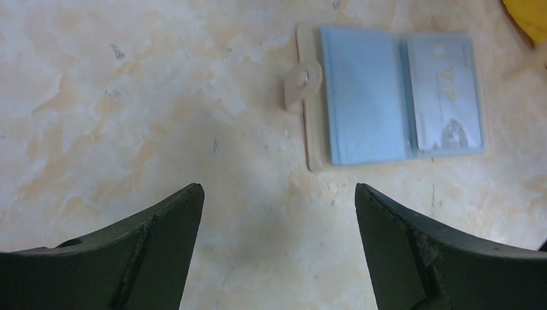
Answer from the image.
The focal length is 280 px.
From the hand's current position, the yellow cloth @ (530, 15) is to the right.
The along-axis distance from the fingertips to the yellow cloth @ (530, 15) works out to 0.157 m.
